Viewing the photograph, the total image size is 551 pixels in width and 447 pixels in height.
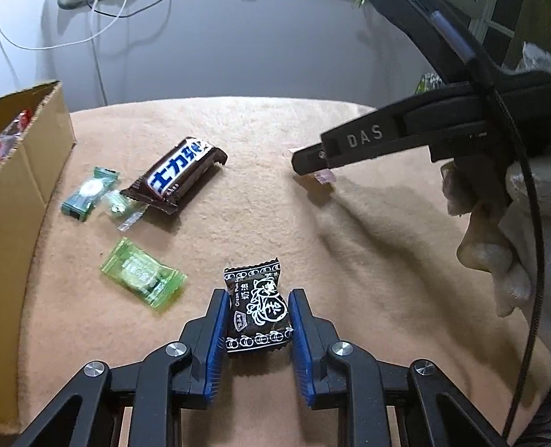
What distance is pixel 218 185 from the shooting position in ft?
0.629

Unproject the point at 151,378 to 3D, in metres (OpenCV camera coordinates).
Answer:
(-0.033, 0.042, 0.060)

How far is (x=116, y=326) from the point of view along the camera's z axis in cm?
11.3

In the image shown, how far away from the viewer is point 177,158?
17.4 cm

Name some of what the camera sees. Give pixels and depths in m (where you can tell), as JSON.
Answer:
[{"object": "brown chocolate bar", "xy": [178, 172], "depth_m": 0.168}, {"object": "teal candy", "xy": [89, 193], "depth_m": 0.158}, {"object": "small black candy packet", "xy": [258, 314], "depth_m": 0.112}, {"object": "open cardboard box", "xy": [4, 216]}, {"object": "small clear wrapper", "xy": [123, 209]}, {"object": "green candy", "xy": [144, 273], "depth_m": 0.132}]

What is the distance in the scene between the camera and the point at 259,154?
22.6 cm

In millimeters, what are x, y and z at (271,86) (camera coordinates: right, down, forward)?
(-7, -375, 684)

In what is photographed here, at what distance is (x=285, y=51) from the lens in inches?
24.19

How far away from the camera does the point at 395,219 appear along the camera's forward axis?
0.675ft

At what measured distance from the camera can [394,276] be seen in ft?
0.548

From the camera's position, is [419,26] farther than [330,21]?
No

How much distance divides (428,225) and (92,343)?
25.2 cm

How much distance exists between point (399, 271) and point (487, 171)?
0.091 metres

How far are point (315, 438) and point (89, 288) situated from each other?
0.138 metres

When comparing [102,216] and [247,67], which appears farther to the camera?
[247,67]

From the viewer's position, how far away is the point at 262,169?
21.3 centimetres

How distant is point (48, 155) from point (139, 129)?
97 millimetres

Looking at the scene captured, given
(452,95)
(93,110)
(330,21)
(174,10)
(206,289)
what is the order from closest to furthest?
(452,95)
(206,289)
(93,110)
(174,10)
(330,21)
